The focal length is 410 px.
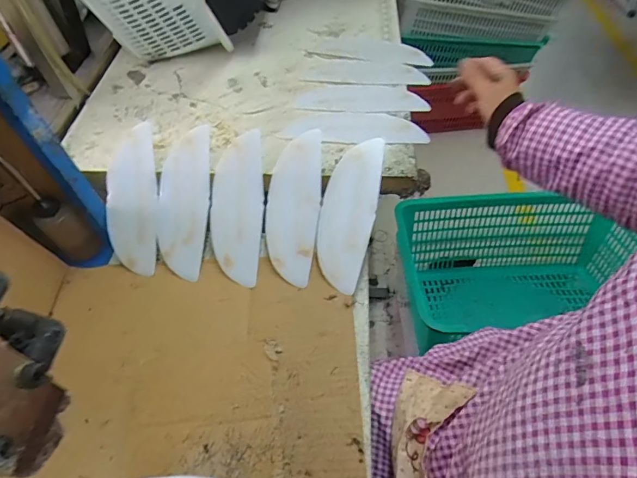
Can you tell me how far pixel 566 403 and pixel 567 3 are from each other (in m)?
1.536

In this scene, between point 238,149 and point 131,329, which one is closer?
point 131,329

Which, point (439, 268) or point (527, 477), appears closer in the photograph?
point (527, 477)

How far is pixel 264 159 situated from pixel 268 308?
21.7 centimetres

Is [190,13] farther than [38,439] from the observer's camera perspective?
Yes

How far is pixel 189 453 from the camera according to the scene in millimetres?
420

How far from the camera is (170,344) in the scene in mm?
501

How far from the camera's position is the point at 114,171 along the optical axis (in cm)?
59.4

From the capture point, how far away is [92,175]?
1.953 ft

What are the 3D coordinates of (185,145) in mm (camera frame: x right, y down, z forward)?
(-191, -135, 590)

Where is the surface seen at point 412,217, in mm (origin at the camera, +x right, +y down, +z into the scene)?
(244, -56, 1060)

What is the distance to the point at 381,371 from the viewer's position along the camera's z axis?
0.547 m

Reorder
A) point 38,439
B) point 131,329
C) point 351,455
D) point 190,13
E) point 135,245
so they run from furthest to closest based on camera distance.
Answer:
1. point 190,13
2. point 135,245
3. point 131,329
4. point 351,455
5. point 38,439

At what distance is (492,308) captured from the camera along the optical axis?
3.447 feet

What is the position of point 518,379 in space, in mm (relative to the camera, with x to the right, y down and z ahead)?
(154, 108, 316)

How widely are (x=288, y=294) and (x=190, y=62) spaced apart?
50.5 centimetres

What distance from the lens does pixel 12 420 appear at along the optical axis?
139 mm

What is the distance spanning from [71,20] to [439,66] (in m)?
1.217

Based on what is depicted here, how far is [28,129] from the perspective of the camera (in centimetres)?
44.3

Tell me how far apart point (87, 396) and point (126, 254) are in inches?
7.40

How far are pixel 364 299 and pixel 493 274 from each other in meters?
0.751

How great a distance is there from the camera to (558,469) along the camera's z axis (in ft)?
0.817

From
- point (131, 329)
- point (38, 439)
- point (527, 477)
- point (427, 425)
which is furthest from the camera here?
point (131, 329)
